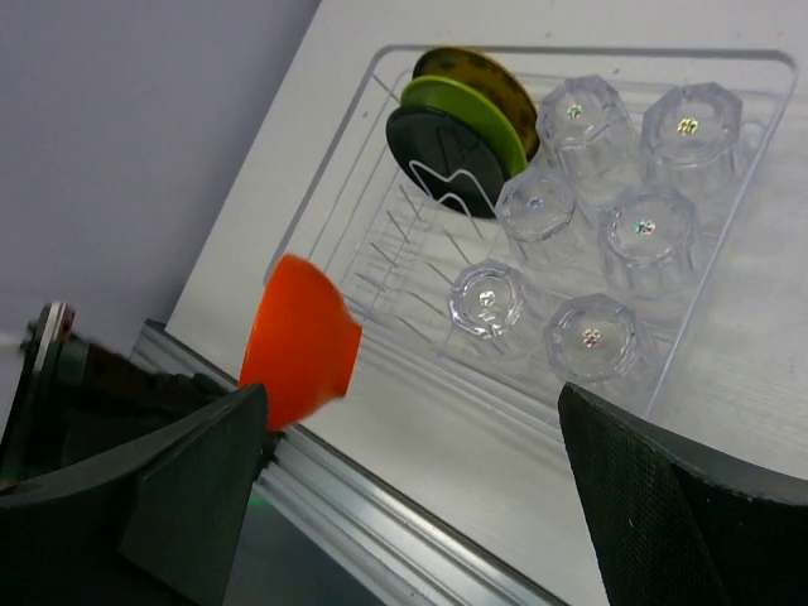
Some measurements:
* **the black plate @ <427, 135> forward separation from the fingertips along the approach axis:** 34.3 centimeters
* **lateral gap from the jaws to the black plate @ <427, 135>:** 1.3 centimeters to the right
* **depth reading for the lime-green plate @ <433, 91>:** 44.5 centimeters
